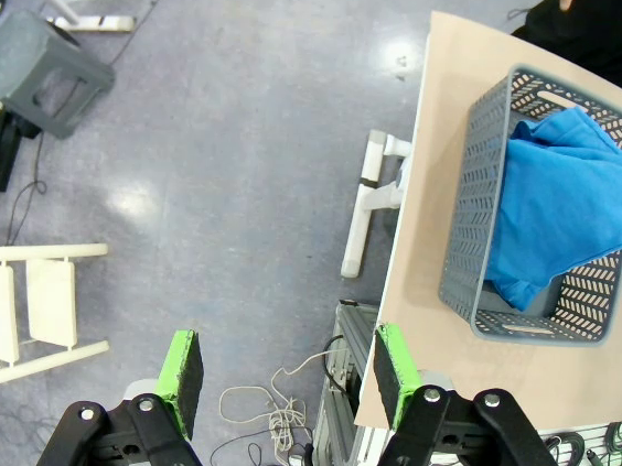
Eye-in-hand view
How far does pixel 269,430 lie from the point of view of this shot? 137 centimetres
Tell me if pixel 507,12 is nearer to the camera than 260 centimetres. yes
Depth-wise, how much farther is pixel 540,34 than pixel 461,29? 33 centimetres
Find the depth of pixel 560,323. 48 centimetres
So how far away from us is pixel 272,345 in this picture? 136 centimetres
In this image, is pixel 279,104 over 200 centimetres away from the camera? no
